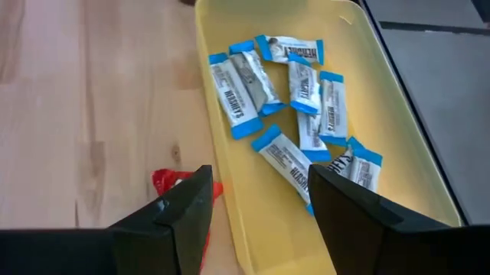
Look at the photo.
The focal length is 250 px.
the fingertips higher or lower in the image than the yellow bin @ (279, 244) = higher
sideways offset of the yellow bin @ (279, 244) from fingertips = 0.02 meters to the right
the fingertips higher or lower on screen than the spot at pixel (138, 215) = higher
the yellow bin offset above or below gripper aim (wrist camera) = 0.12 meters down
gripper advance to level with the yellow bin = 0.08 meters
